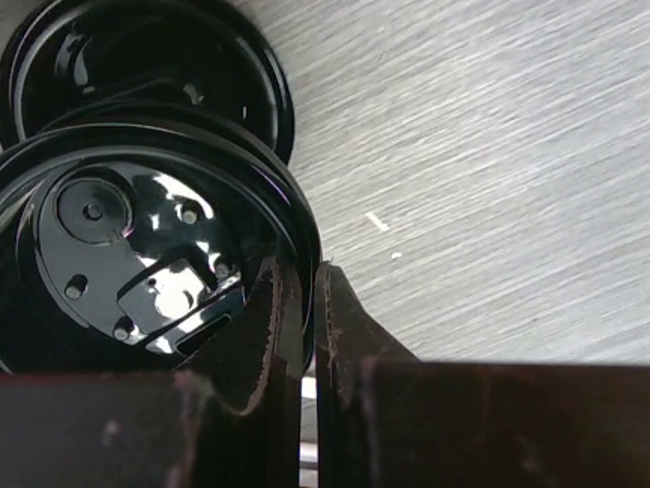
Query: What depth would a depth sensor at the camera report for the spot at pixel column 269, row 24 (cm)? Format: JSON
Result: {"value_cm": 18}
Query: Let me check the distance from the spot at pixel column 575, row 116 to the spot at pixel column 604, row 305. (in cm) Format: JSON
Result: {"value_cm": 9}
Query: Estimate how far from the lens the spot at pixel column 242, row 131 is. (in cm) Format: JSON
Result: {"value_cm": 15}
Query: Can you tell how far the spot at pixel column 335, row 54 is from the camera (cm)? Format: JSON
Result: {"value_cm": 19}
Query: Of the spot at pixel column 604, row 305 and the spot at pixel column 575, row 116, which one is farther from the camera? Format: JSON
Result: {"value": "spot at pixel column 604, row 305"}
